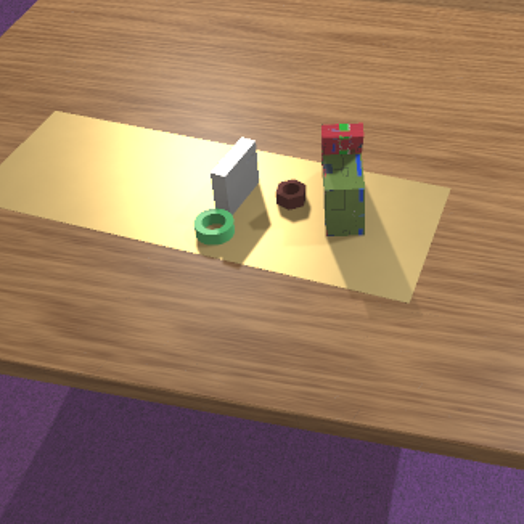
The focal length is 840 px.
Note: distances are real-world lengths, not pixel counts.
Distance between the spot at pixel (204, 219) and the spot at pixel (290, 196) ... 119 millimetres
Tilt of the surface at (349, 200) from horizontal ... 90 degrees
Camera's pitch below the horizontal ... 44 degrees
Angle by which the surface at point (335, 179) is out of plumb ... 90 degrees
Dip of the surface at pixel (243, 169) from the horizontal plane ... 88 degrees
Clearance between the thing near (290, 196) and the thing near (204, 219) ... 71 millimetres
